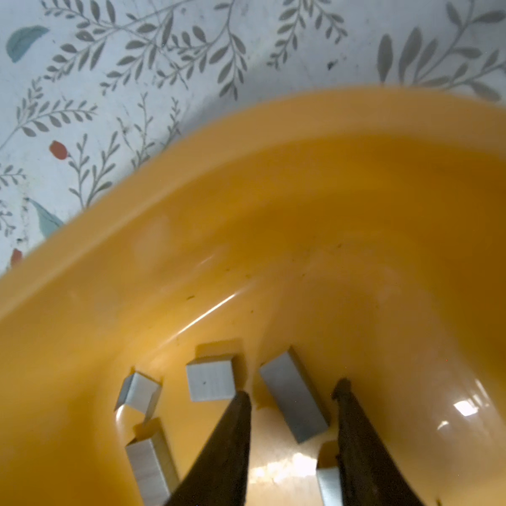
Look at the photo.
Give the horizontal offset in the image from the fingertips to the yellow tray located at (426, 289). (in cm) Tell me briefly.
Answer: For the yellow tray: 4.2 centimetres right.
What is the depth gap between the gripper fingertips and the yellow tray, along the approach direction only? (in cm) Tell me briefly.
Answer: 1.1 centimetres along the approach axis.
vertical offset, wrist-cam image, gripper line to the yellow tray
(in cm) Tell me briefly.
Answer: Around 3.7 centimetres up, I think.
